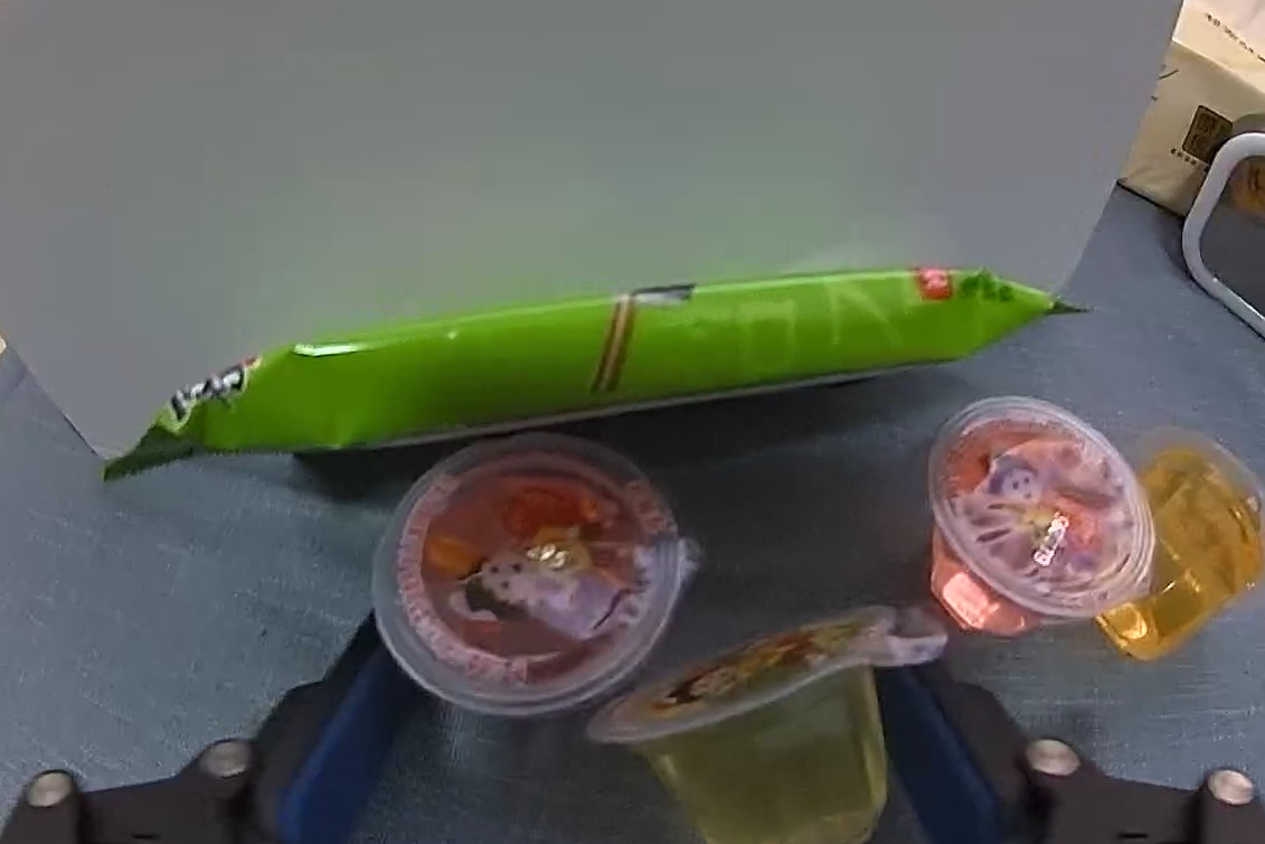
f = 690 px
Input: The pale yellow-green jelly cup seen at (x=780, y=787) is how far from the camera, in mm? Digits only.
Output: 88
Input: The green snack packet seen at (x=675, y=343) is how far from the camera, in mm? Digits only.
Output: 88
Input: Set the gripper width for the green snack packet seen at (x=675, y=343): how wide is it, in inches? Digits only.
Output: 0.6
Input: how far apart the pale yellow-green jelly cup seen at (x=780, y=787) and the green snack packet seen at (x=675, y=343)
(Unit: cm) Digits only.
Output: 6.4
